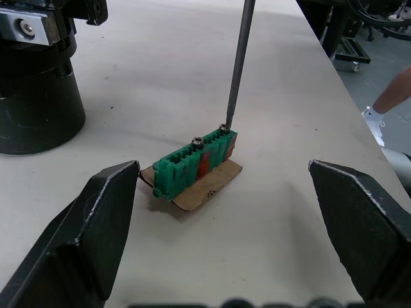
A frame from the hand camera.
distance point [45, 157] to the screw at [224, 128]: 9 cm
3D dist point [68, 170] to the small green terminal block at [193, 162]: 6 cm
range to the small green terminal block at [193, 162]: 10 cm
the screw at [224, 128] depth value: 12 cm
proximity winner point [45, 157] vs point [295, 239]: Point [295, 239]
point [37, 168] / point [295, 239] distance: 11 cm
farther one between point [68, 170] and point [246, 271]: Point [68, 170]
